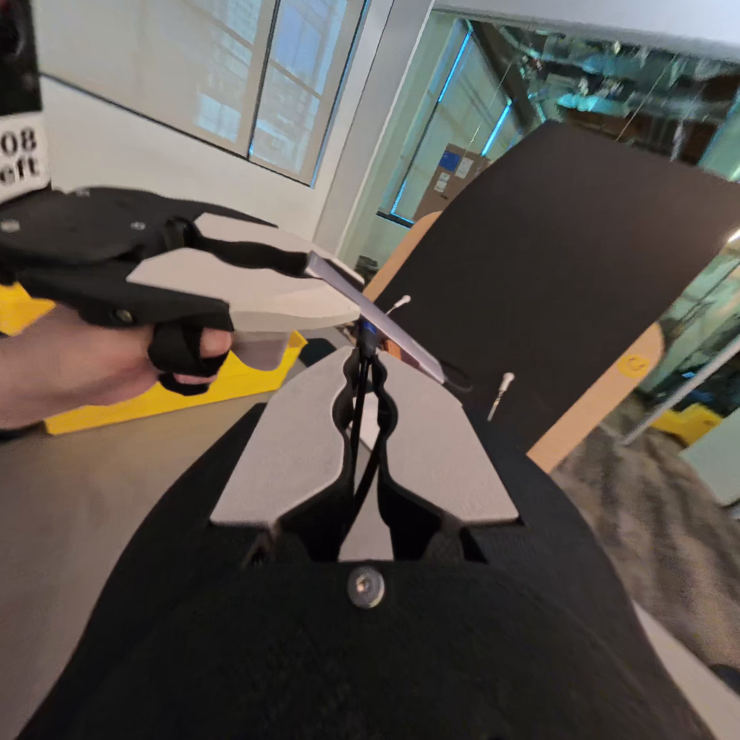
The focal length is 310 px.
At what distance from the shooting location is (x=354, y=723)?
0.038m

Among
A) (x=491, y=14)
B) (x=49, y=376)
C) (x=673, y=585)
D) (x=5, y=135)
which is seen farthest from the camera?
(x=491, y=14)

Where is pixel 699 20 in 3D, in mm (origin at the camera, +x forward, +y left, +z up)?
(1715, -1821, 1930)

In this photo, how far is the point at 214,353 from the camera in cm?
14.2

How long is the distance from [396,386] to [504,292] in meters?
0.347

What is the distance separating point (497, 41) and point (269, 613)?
5.316m

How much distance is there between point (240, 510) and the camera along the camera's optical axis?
6.6 centimetres

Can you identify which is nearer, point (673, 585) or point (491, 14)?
point (673, 585)

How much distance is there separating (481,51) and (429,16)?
4.675ft

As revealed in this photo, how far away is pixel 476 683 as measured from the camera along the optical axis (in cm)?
4.1

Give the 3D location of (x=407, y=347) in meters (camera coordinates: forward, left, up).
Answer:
(0.154, -0.019, 0.011)

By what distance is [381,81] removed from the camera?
2807mm

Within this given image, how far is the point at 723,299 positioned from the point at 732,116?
2.887m

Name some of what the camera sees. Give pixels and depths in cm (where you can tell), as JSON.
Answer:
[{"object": "yellow bin", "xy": [159, 397]}, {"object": "hub", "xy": [384, 320], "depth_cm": 15.1}, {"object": "black mat", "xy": [561, 280], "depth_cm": 37.3}, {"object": "black usb-c cable", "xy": [358, 420]}]

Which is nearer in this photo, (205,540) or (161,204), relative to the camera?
(205,540)

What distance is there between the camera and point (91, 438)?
32.6cm

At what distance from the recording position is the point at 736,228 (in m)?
0.339

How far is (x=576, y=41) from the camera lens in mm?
2627
